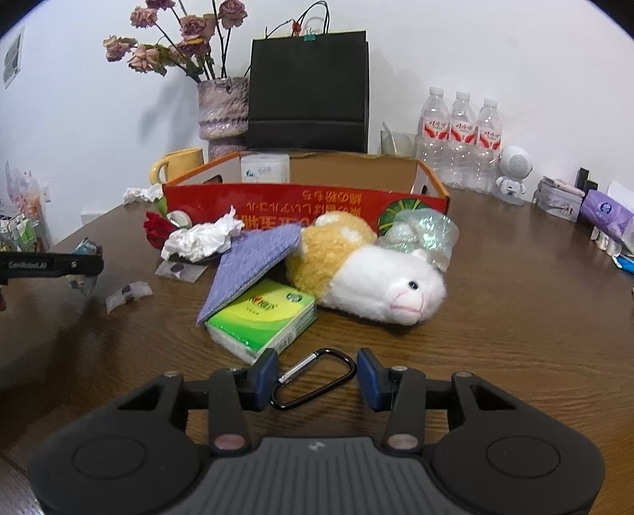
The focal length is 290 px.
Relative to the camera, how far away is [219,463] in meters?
0.048

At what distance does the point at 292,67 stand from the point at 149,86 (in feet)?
1.762

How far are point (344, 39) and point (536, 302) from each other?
55.8 cm

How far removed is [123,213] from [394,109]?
62.3 cm

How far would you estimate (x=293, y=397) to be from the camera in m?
0.166

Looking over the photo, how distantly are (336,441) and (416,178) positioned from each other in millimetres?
475

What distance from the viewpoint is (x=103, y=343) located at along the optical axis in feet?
0.628

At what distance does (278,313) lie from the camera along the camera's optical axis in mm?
198

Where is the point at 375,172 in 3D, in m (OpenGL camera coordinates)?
(0.097, 0.194, -0.475)

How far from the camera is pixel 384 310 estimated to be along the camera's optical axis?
191 mm

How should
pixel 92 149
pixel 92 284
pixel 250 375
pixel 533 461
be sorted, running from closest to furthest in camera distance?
pixel 533 461 → pixel 250 375 → pixel 92 284 → pixel 92 149

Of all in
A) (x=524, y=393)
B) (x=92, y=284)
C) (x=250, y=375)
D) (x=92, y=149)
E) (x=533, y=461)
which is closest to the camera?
(x=533, y=461)

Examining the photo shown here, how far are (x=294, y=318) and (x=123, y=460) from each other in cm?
15.8

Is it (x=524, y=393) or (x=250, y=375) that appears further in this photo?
(x=524, y=393)

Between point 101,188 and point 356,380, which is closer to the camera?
point 356,380

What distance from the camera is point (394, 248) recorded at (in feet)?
0.808

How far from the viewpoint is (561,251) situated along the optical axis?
352mm

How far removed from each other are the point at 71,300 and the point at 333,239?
0.942 feet

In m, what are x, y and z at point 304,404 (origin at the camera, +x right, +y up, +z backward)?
(-0.009, -0.070, -0.162)

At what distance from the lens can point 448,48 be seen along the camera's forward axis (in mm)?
453

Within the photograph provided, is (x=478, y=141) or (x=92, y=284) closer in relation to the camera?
(x=92, y=284)

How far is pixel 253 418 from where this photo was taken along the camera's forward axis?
152 mm

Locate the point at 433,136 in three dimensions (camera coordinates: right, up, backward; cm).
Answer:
(24.7, 31.9, -54.3)
